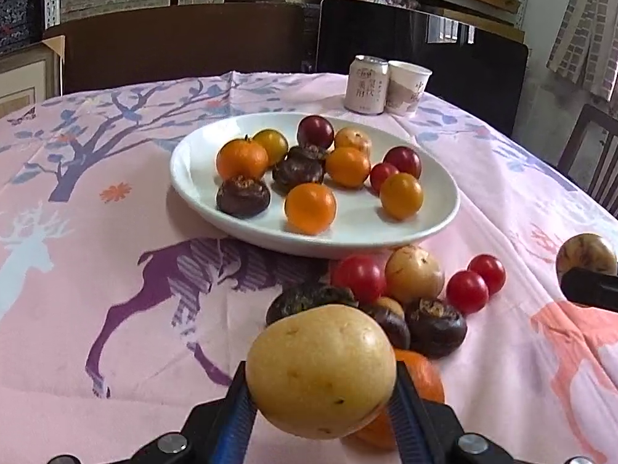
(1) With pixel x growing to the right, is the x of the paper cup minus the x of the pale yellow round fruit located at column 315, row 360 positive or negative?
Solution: positive
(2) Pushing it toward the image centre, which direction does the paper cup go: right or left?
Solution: left
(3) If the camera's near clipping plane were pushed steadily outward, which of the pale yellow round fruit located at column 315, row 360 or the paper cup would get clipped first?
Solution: the pale yellow round fruit
